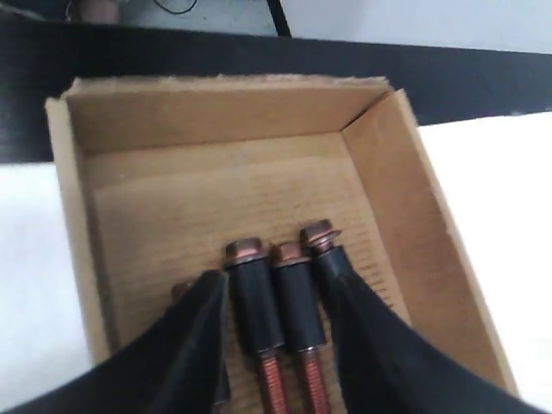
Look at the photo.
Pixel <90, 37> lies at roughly 19.3 cm from the camera.
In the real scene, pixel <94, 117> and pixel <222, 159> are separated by 6.2 cm, point to point.
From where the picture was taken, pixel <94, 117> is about 15.2 cm away.
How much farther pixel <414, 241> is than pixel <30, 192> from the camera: 4.8 cm.
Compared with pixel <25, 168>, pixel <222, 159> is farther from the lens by 3.5 cm.
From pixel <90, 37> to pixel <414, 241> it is 17.9 cm.
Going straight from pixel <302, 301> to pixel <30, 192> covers 11.3 cm.
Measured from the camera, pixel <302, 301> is 17.4 cm away.
